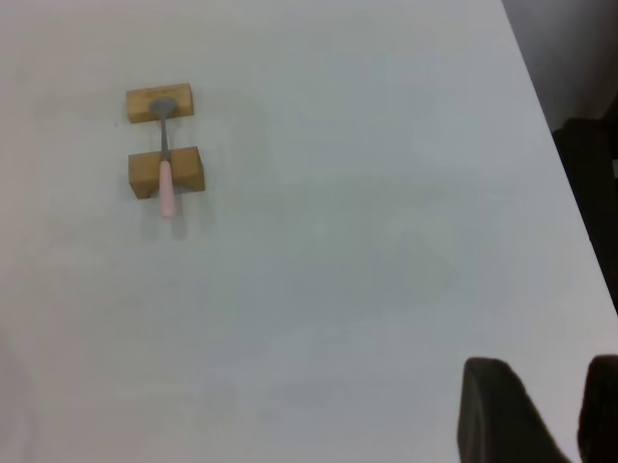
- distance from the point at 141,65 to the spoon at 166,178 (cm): 16.7
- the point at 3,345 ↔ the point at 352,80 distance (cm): 39.2
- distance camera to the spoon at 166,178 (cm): 51.7
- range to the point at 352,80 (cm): 60.8
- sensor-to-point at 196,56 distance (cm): 62.5
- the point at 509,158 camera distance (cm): 56.1
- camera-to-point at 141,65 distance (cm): 61.9
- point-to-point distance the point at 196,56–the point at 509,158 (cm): 32.4
